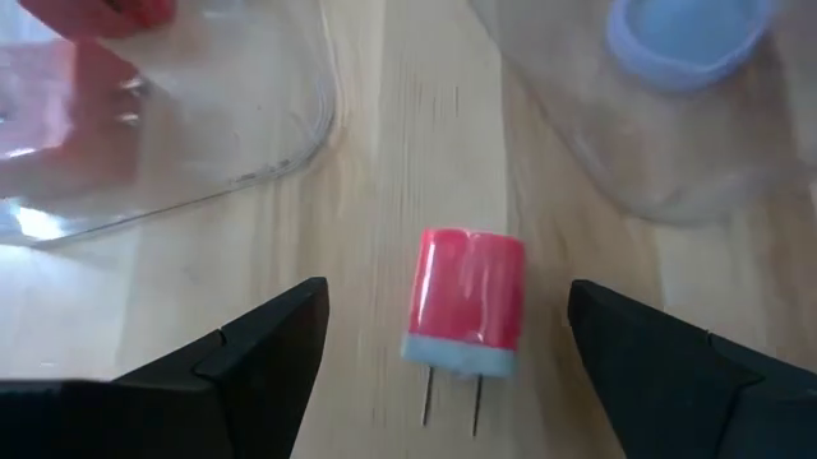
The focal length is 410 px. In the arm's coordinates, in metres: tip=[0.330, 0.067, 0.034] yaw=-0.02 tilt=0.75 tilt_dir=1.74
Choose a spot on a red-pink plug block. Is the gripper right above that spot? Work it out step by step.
Red-pink plug block: at (469, 304)
Spot straight below the gripper: (449, 304)
Offset right in the picture ≈ 0.005 m
Offset up in the picture ≈ -0.002 m
Picture right, in the arm's axes = (cos(yaw), sin(yaw)) = (cos(-0.02), sin(-0.02)) = (1.000, -0.020)
Picture up, in the arm's axes = (-sin(yaw), cos(yaw)) = (0.020, 1.000)
Move = offset right × picture right + offset up × picture up = 0.005 × (1.000, -0.020) + (-0.002) × (0.020, 1.000) = (0.005, -0.002) m
New position = tip + move = (0.330, 0.067) + (0.005, -0.002) = (0.335, 0.065) m
Distance to move = √(0.005² + (-0.002)²) = 0.005 m
Lined up (within 0.02 m)? 0.005 < 0.02, so yes
